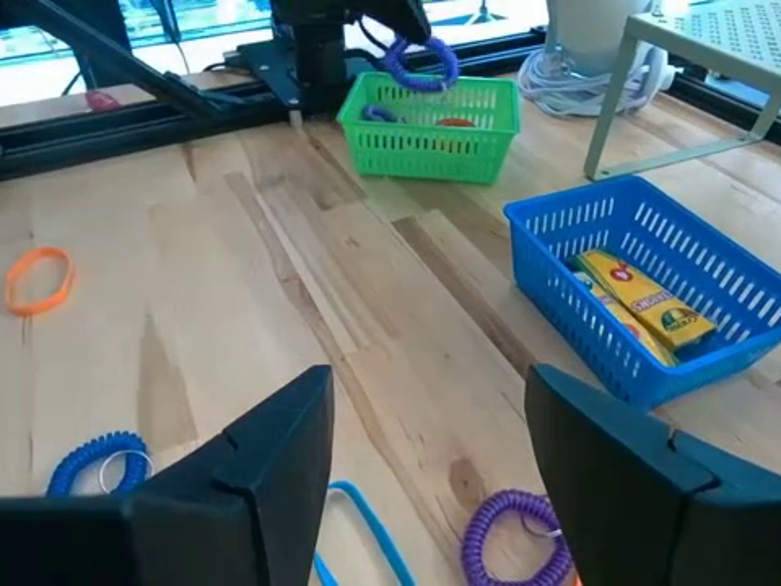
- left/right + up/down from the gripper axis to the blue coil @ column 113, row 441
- 6.2 inches left / 4.5 inches down
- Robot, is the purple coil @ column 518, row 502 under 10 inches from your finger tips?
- yes
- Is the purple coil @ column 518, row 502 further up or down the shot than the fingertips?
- down
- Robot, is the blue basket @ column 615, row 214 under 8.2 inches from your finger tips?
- no
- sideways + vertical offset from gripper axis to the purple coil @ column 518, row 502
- 2.0 inches right / 5.0 inches down
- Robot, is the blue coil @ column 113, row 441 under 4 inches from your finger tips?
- no
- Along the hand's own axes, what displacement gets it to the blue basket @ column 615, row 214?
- 6.0 inches right / 1.0 inches down / 11.1 inches forward
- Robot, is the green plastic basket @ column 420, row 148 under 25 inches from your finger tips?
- yes
